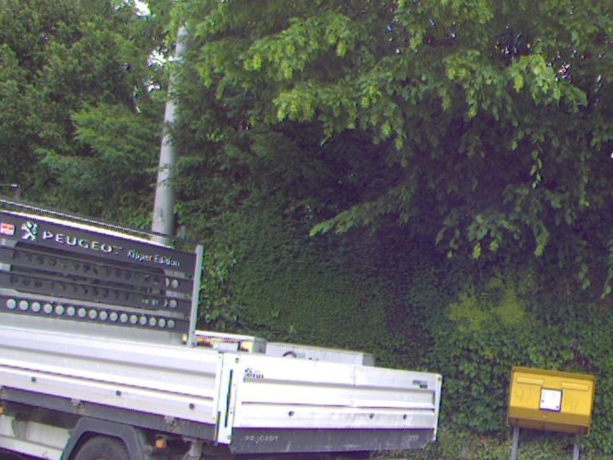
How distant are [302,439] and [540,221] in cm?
403

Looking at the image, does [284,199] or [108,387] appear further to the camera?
[284,199]

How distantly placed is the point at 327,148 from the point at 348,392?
3.86 m

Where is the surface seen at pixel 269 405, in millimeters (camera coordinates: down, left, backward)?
(986, 214, -5052)

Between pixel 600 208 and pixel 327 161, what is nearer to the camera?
pixel 600 208

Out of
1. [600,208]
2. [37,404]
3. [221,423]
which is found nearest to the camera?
[221,423]

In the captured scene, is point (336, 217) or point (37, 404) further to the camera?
point (336, 217)

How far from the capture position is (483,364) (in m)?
8.85

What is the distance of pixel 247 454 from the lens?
497 centimetres

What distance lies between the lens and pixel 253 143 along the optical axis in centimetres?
984

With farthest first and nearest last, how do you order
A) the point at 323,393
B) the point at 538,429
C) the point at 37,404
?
1. the point at 538,429
2. the point at 37,404
3. the point at 323,393

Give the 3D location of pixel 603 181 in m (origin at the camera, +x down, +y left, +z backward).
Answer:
(-0.47, -2.83, -7.98)

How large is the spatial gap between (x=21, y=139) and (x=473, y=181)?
6.47 meters

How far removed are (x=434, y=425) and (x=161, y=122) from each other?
640 cm

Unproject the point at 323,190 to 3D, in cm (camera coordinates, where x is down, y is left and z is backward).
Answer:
(-39, -21, -946)

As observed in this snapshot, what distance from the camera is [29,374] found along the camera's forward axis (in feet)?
20.5

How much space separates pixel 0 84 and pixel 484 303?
260 inches

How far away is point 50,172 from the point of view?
11.8m

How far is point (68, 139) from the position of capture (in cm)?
1193

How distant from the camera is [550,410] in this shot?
8.16 meters

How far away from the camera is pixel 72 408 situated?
5.91 meters

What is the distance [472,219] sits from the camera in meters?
8.57

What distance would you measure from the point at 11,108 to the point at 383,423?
746cm
